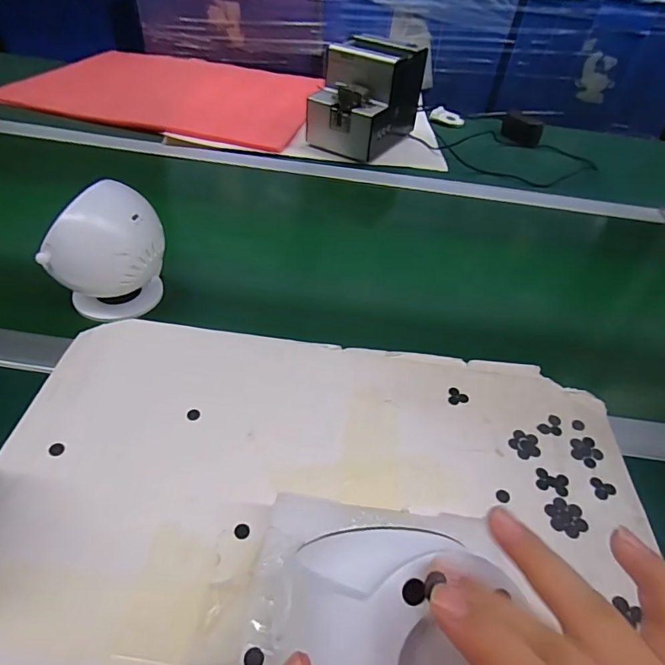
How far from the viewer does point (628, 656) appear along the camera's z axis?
14.7 centimetres

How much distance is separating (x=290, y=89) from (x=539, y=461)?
107.7cm

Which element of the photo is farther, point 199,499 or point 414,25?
point 414,25

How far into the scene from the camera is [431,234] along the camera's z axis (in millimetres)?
1173

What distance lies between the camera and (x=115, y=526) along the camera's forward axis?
31.6cm

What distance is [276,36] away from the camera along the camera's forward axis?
3.299ft

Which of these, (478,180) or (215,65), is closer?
(478,180)

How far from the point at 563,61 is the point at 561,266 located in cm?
44.9

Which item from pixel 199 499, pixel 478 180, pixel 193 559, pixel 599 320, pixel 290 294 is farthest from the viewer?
pixel 290 294

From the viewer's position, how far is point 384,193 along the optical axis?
1.158m

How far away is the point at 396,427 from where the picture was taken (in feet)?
1.290

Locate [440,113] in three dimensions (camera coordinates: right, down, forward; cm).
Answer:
(22.4, -45.5, 94.4)

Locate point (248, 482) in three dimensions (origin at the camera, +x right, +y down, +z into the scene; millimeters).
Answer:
(-64, 113, 341)

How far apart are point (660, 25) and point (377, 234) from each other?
71.7 cm

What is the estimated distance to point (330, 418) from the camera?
0.385 meters

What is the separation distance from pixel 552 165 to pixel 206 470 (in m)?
0.780

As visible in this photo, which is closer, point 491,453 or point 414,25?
point 491,453

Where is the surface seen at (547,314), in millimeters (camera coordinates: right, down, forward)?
(487, -42, 1027)

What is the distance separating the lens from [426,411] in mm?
406

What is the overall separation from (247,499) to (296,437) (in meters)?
0.062

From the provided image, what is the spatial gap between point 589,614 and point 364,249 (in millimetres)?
1112

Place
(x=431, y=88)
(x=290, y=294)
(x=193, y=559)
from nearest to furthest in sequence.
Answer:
1. (x=193, y=559)
2. (x=431, y=88)
3. (x=290, y=294)

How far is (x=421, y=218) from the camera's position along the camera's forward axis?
1.167 meters
